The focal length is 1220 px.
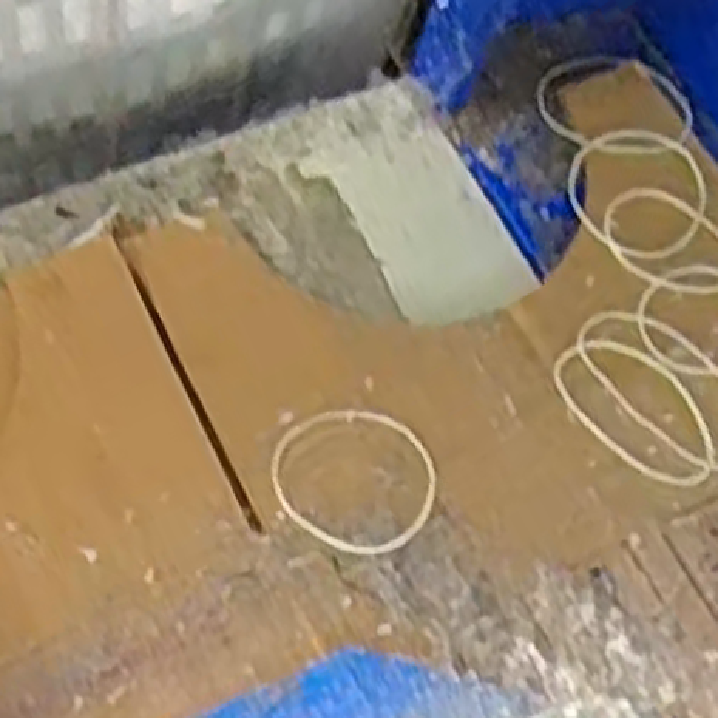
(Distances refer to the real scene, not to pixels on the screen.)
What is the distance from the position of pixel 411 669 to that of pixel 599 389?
13.1 centimetres

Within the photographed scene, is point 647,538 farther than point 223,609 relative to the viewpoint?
Yes

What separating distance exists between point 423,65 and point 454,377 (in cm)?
14.2

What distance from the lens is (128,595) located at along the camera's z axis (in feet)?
1.298

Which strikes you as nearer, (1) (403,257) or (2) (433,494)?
(2) (433,494)

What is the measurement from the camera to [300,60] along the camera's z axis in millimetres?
595

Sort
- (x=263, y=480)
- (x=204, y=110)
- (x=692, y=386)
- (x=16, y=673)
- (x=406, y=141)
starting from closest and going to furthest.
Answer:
(x=16, y=673) → (x=263, y=480) → (x=692, y=386) → (x=406, y=141) → (x=204, y=110)

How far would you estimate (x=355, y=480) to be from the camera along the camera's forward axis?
42.9cm

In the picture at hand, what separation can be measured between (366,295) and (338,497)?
0.299 feet

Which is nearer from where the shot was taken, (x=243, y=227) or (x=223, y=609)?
(x=223, y=609)

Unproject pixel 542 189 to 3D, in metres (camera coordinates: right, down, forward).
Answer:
(0.074, -0.069, 0.510)

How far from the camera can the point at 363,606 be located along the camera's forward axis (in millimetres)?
409

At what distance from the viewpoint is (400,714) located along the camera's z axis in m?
0.391

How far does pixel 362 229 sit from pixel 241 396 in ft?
0.325

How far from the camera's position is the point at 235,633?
0.399 m

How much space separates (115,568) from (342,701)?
8.6 centimetres

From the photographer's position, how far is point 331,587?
0.410m

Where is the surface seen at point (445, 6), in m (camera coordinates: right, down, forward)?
(0.033, -0.138, 0.490)

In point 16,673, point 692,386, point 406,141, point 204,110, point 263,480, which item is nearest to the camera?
point 16,673

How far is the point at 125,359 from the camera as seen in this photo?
16.96 inches

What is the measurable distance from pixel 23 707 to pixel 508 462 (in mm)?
188

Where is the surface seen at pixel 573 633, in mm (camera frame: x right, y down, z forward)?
(72, 93, 419)

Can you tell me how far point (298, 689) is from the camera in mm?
390
